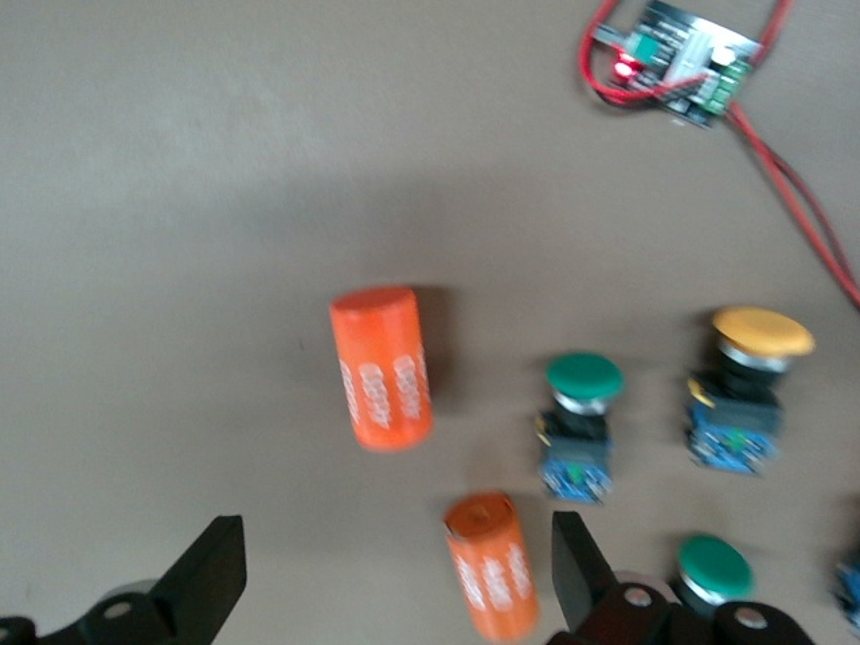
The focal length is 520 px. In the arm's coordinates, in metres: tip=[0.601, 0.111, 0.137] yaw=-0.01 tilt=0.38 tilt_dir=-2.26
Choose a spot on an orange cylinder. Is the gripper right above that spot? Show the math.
Orange cylinder: at (374, 321)
Going straight down, the gripper lands at: (479, 341)
Gap right in the picture ≈ -0.045 m
Gap up in the picture ≈ 0.026 m
Picture right, in the arm's axes = (cos(yaw), sin(yaw)) = (cos(-0.01), sin(-0.01)) = (1.000, -0.010)
Picture up, in the arm's axes = (-sin(yaw), cos(yaw)) = (0.010, 1.000)
Move = gap right · picture right + gap up · picture up = -0.045 · (1.000, -0.010) + 0.026 · (0.010, 1.000) = (-0.045, 0.026) m
Target = tip + move = (0.601, 0.111) + (-0.045, 0.026) = (0.556, 0.137) m
Length of the move = √((-0.045)² + 0.026²) = 0.052 m
Lined up (within 0.02 m)? 0.052 ≥ 0.02, so no
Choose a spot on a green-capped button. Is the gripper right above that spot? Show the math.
Green-capped button: at (583, 376)
Going straight down, the gripper lands at: (479, 341)
Gap right in the picture ≈ 0.058 m
Gap up in the picture ≈ -0.004 m
Picture right, in the arm's axes = (cos(yaw), sin(yaw)) = (cos(-0.01), sin(-0.01)) = (1.000, -0.010)
Picture up, in the arm's axes = (-sin(yaw), cos(yaw)) = (0.010, 1.000)
Move = gap right · picture right + gap up · picture up = 0.058 · (1.000, -0.010) + (-0.004) · (0.010, 1.000) = (0.058, -0.005) m
Target = tip + move = (0.601, 0.111) + (0.058, -0.005) = (0.659, 0.106) m
Length of the move = √(0.058² + (-0.005)²) = 0.058 m
Lined up (within 0.02 m)? 0.058 ≥ 0.02, so no
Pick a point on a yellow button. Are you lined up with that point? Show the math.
Yellow button: at (759, 332)
Going straight down, the gripper lands at: (479, 341)
Gap right in the picture ≈ 0.134 m
Gap up in the picture ≈ 0.025 m
Picture right, in the arm's axes = (cos(yaw), sin(yaw)) = (cos(-0.01), sin(-0.01)) = (1.000, -0.010)
Picture up, in the arm's axes = (-sin(yaw), cos(yaw)) = (0.010, 1.000)
Move = gap right · picture right + gap up · picture up = 0.134 · (1.000, -0.010) + 0.025 · (0.010, 1.000) = (0.134, 0.024) m
Target = tip + move = (0.601, 0.111) + (0.134, 0.024) = (0.735, 0.135) m
Length of the move = √(0.134² + 0.024²) = 0.136 m
Lined up (within 0.02 m)? 0.136 ≥ 0.02, so no
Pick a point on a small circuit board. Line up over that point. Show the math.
Small circuit board: at (673, 46)
Going straight down, the gripper lands at: (479, 341)
Gap right in the picture ≈ 0.083 m
Gap up in the picture ≈ 0.146 m
Picture right, in the arm's axes = (cos(yaw), sin(yaw)) = (cos(-0.01), sin(-0.01)) = (1.000, -0.010)
Picture up, in the arm's axes = (-sin(yaw), cos(yaw)) = (0.010, 1.000)
Move = gap right · picture right + gap up · picture up = 0.083 · (1.000, -0.010) + 0.146 · (0.010, 1.000) = (0.084, 0.145) m
Target = tip + move = (0.601, 0.111) + (0.084, 0.145) = (0.685, 0.256) m
Length of the move = √(0.084² + 0.145²) = 0.168 m
Already lined up (within 0.02 m)? 0.168 ≥ 0.02, so no
